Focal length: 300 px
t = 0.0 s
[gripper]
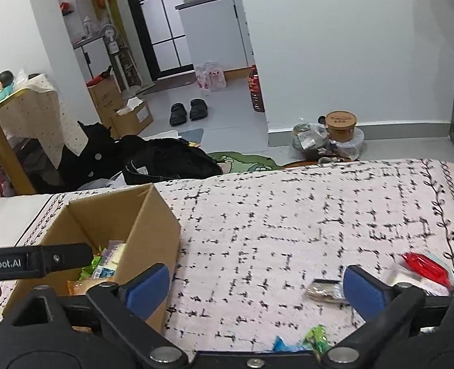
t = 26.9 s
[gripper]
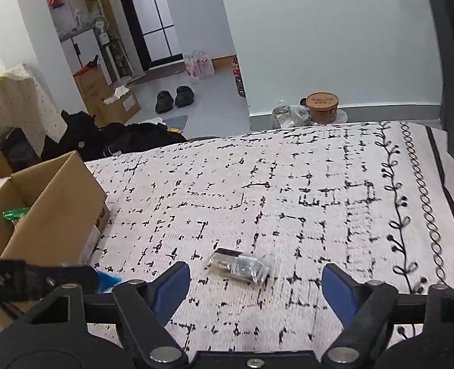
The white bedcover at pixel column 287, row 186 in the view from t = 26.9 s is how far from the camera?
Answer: Somewhere near 31.1 centimetres.
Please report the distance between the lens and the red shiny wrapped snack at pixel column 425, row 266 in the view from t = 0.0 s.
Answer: Its depth is about 23.6 centimetres.
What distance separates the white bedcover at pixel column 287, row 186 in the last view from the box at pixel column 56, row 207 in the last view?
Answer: I get 24.6 centimetres.
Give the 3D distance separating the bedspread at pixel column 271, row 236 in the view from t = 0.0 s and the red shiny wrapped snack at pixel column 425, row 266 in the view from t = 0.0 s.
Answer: About 18.7 centimetres.
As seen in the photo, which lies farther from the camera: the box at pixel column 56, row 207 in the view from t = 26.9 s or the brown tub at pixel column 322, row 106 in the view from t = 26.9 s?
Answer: The brown tub sits farther back.
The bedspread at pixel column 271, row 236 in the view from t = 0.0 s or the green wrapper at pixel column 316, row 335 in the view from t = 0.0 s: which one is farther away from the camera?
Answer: The bedspread.
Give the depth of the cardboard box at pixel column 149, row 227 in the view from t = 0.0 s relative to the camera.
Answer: The camera is 32.4 centimetres from the cardboard box at pixel column 149, row 227 in the view from t = 0.0 s.
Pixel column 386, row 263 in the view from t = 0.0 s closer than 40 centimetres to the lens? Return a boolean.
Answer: true
